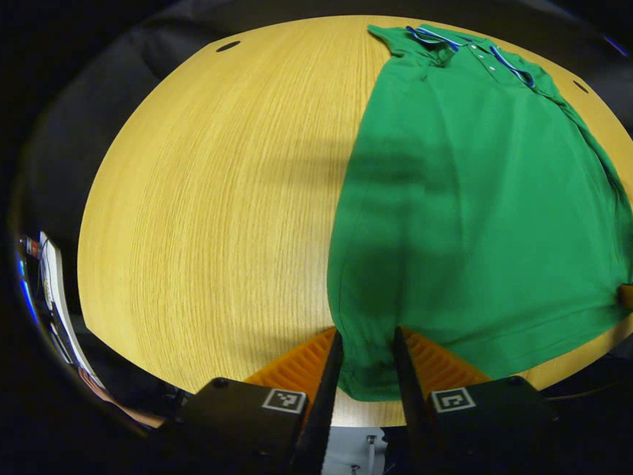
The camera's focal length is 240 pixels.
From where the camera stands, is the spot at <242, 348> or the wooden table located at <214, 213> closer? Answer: spot at <242, 348>
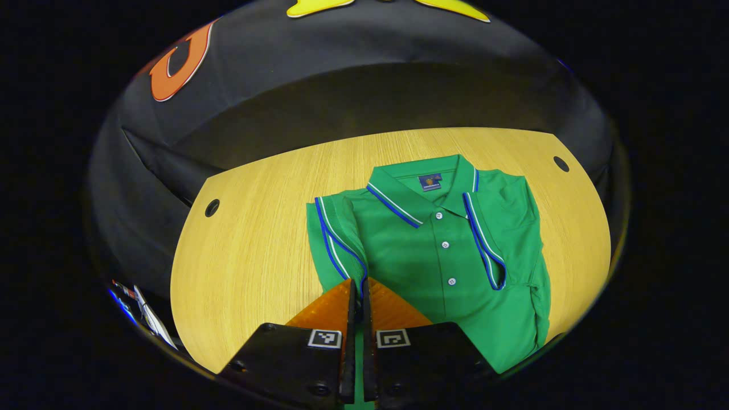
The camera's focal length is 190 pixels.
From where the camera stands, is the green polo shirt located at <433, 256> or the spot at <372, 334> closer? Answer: spot at <372, 334>
